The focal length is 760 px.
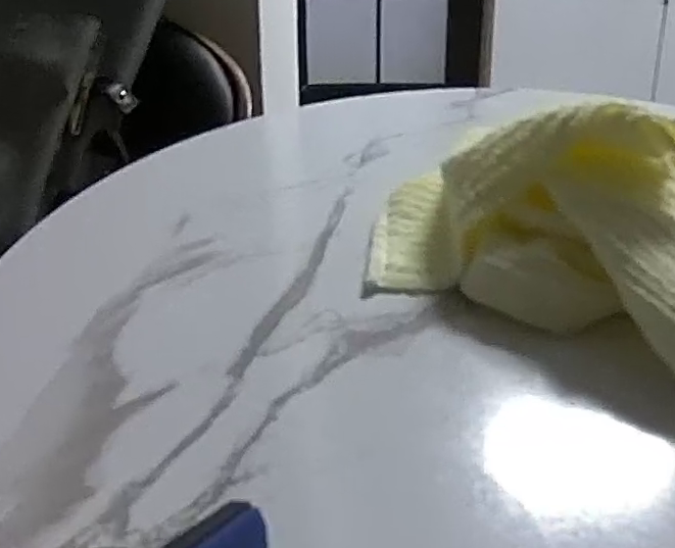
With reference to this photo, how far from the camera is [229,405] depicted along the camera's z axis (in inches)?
9.61

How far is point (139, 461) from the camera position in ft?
0.733

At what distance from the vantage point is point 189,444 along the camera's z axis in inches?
8.98

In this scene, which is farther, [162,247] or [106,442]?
[162,247]

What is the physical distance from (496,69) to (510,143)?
1.874 m

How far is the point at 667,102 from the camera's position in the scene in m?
2.022

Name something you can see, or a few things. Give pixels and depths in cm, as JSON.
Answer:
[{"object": "towel", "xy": [611, 235], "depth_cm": 25.4}, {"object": "round marble-patterned counter", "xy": [182, 388], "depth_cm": 25.3}]

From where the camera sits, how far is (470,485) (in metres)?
0.206

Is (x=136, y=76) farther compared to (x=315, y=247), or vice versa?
(x=136, y=76)

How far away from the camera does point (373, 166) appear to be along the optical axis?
0.415 m

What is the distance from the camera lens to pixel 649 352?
0.254m

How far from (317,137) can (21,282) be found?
20.9 cm

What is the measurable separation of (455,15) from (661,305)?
245.2 cm

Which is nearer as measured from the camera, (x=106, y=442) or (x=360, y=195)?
(x=106, y=442)

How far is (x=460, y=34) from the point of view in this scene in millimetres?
2520

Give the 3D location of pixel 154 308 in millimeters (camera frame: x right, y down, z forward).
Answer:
(-74, 13, 300)

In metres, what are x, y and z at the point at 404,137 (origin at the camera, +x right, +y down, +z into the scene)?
(0.040, -0.084, 0.458)

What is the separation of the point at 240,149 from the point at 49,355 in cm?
21.1
